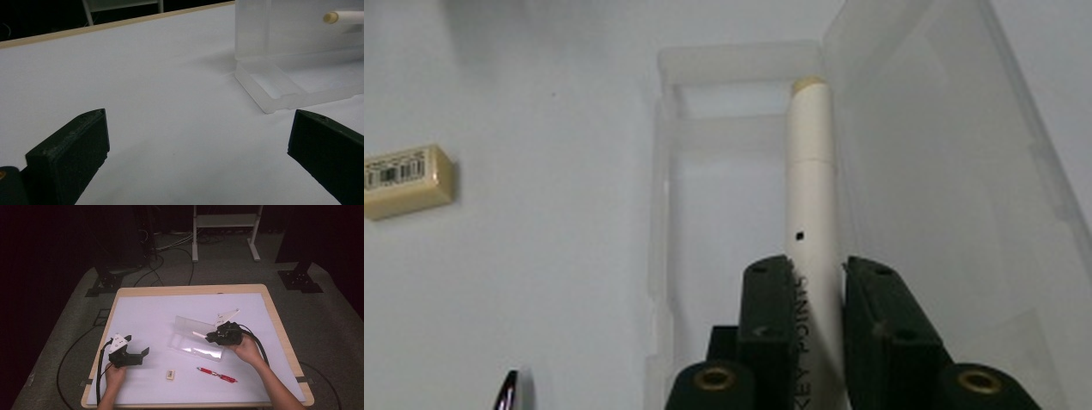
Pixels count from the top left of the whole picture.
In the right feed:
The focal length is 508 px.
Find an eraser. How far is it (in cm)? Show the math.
Pixel: (402, 183)
Edge pixels: (394, 151), (407, 212)
Size in pixels = sqrt((407 - 394)^2 + (212 - 151)^2) = 62 px
Actual size ≈ 2.6 cm
Distance = focal length * actual size / size in pixels = 508 * 2.6 / 62 = 21.3 cm
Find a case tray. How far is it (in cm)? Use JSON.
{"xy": [722, 201], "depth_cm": 20.7}
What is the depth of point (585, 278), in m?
0.191
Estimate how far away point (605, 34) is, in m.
0.255
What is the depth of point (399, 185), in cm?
19.6
